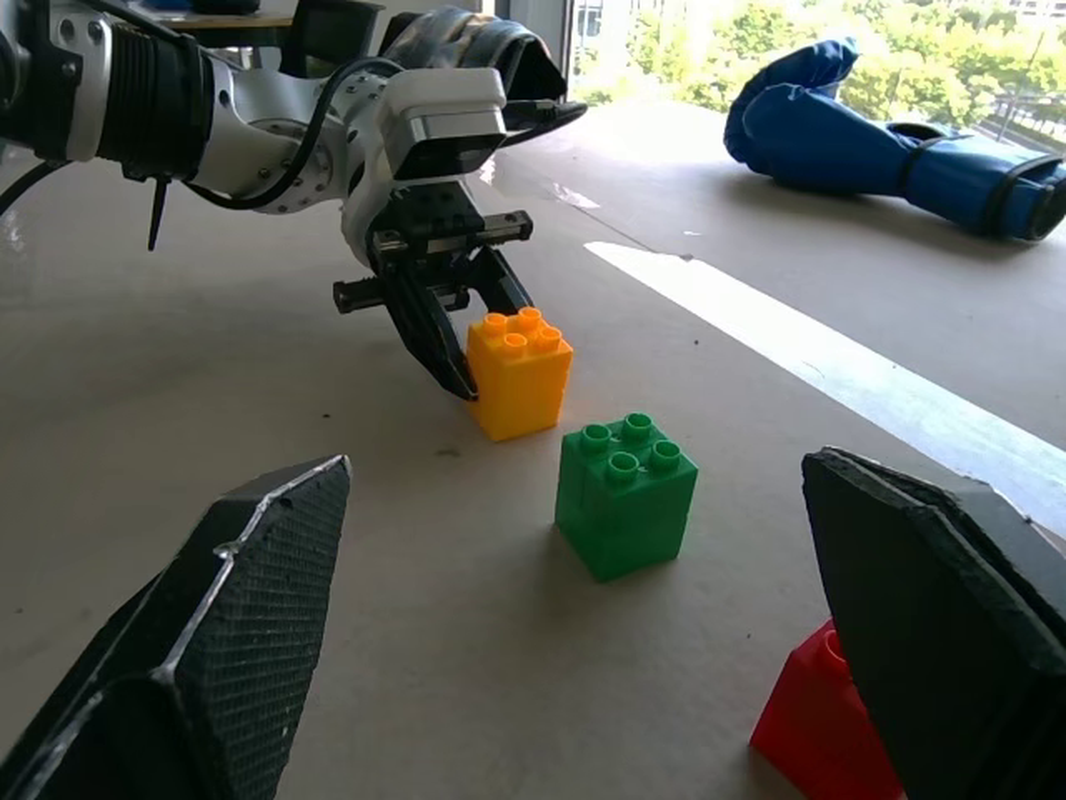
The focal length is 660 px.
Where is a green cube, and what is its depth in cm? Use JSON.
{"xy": [627, 482], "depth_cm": 19.2}
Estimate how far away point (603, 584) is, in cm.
20.6
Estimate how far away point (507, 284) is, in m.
0.30
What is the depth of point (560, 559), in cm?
21.3
